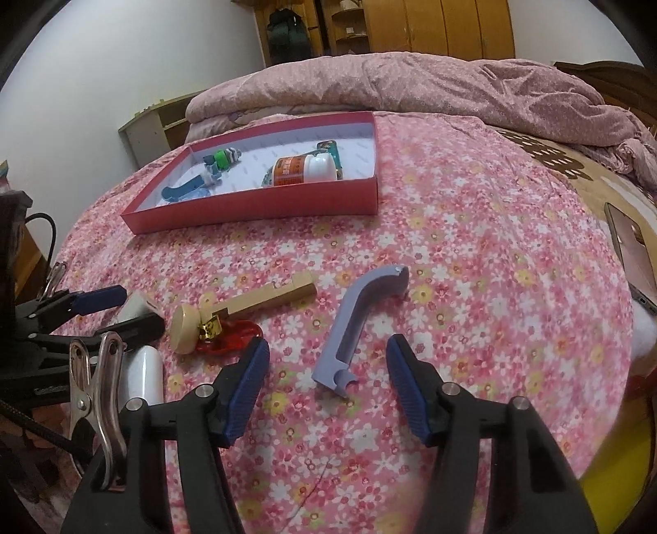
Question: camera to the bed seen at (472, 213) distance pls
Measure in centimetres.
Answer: approximately 16.2 cm

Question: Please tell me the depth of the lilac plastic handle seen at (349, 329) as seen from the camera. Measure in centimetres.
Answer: approximately 12.0 cm

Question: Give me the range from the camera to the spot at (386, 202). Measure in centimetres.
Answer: approximately 19.2 cm

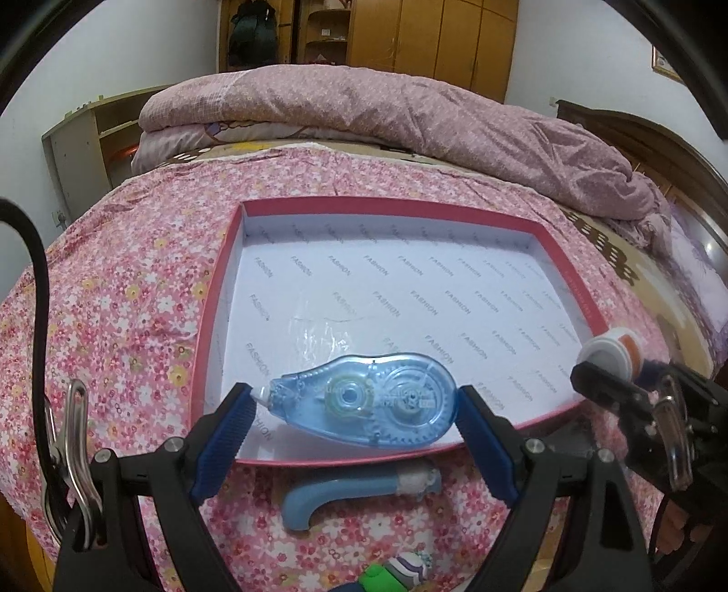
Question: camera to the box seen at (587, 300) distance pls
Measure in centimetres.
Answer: approximately 17.8 cm

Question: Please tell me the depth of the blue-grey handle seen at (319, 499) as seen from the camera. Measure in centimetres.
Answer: approximately 9.5 cm

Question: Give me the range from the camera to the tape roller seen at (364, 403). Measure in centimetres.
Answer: approximately 10.2 cm

